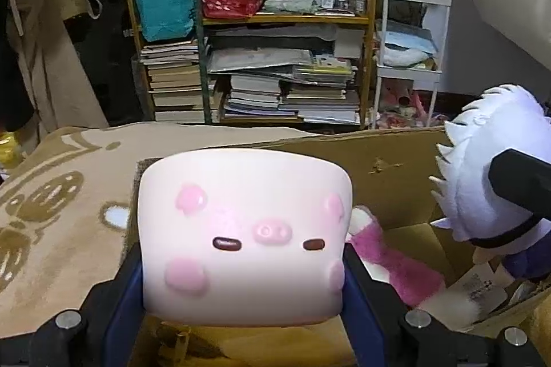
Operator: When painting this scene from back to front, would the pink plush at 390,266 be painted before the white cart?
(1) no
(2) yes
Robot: 1
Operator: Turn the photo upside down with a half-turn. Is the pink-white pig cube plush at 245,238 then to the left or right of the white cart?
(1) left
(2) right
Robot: 2
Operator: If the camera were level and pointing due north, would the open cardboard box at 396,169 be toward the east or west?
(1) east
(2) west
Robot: 1
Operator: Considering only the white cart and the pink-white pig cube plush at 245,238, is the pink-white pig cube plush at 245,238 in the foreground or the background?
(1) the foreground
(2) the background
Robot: 1
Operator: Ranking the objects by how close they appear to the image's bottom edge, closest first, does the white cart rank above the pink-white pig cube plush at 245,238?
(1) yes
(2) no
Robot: 2
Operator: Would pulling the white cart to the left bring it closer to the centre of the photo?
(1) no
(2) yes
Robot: 2
